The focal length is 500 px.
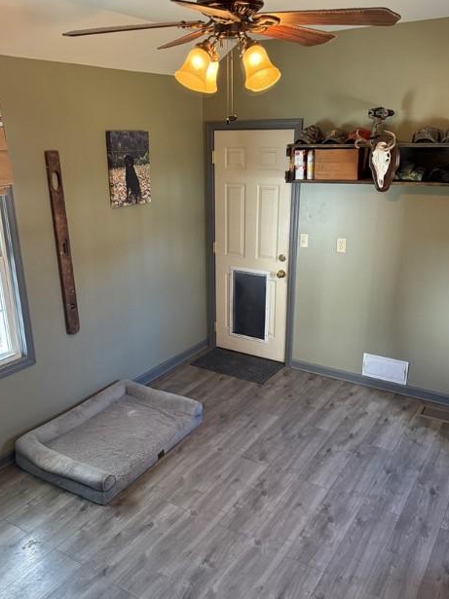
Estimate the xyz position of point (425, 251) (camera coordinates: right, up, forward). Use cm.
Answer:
(147, 35, 378)

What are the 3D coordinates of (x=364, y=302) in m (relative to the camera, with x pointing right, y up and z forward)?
(1.13, -0.03, 4.13)

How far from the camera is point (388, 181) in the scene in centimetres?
351

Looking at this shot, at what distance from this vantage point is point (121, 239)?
3865 mm

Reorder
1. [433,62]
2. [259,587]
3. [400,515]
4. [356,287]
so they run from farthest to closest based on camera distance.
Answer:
1. [356,287]
2. [433,62]
3. [400,515]
4. [259,587]

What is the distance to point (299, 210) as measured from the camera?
4239 millimetres

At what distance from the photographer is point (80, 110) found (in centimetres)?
335

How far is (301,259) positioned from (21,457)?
266 centimetres

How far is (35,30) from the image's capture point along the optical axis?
9.20ft

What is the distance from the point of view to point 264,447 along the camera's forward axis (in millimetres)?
3476

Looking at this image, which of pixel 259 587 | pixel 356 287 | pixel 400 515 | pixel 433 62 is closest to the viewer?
pixel 259 587

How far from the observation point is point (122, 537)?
105 inches

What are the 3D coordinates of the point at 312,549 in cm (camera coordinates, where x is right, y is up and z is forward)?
(46, -131, 261)

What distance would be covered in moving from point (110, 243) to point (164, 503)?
1.89m

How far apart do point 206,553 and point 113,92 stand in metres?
3.04

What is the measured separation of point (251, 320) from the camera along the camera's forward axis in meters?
4.77

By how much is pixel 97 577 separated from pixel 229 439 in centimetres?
137

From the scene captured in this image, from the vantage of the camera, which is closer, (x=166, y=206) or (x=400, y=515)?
(x=400, y=515)

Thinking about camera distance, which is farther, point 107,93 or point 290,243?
point 290,243

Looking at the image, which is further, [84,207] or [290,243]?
[290,243]

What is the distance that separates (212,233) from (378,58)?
1939mm

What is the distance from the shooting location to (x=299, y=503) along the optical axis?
116 inches

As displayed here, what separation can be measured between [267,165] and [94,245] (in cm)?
164
